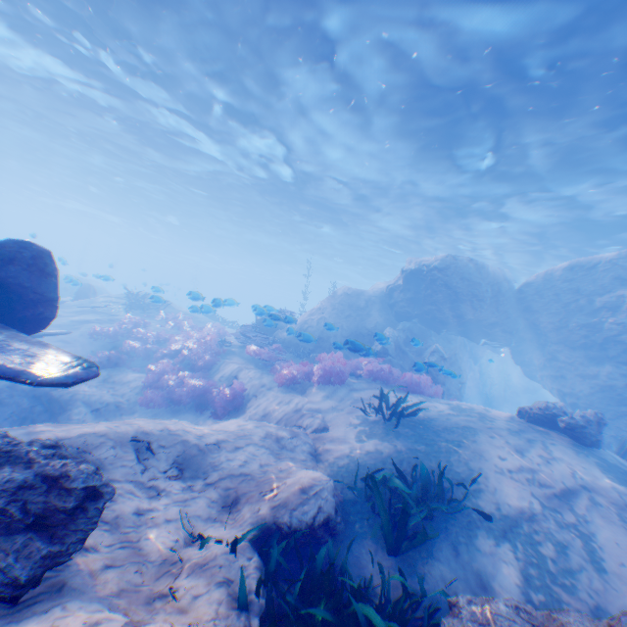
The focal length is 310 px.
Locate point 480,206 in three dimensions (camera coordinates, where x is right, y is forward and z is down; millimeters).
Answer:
(9765, 18328, -6272)

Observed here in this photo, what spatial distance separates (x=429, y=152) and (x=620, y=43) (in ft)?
22.6

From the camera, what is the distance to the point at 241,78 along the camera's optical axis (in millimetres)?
12977

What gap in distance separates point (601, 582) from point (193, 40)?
17951 mm

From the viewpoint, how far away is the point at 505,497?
5.81 m

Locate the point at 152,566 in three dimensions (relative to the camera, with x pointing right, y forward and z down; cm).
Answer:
(-180, 351, 283)

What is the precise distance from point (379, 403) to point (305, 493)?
424 cm

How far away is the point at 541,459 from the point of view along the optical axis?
686cm

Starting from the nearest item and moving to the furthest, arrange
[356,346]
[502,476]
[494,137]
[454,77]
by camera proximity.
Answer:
[502,476] → [356,346] → [454,77] → [494,137]

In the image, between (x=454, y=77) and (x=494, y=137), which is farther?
(x=494, y=137)

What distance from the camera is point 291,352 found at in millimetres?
15445

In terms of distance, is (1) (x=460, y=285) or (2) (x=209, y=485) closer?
(2) (x=209, y=485)

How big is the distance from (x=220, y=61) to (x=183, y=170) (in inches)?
508

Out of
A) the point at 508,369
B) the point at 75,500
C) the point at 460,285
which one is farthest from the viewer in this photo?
the point at 508,369

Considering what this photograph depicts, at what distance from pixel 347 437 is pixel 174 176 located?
25372 mm

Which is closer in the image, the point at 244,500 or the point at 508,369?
the point at 244,500

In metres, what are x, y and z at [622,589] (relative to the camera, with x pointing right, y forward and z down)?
(4.40, 4.46, 3.93)

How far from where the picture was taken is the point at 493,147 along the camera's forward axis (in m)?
13.4

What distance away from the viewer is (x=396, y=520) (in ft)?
15.8

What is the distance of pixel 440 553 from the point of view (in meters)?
4.67

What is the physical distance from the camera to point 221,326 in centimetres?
2266

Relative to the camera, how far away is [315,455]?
7.12 m

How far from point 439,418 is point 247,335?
10.2 metres
